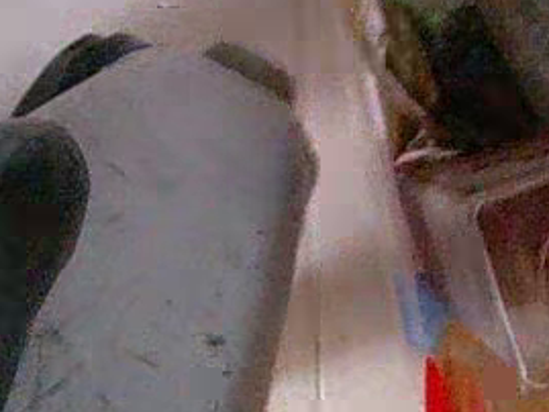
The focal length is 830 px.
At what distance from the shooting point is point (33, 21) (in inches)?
22.52

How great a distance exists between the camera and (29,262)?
0.09 meters

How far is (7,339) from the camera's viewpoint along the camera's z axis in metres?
0.09

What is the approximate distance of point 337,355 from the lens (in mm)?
621
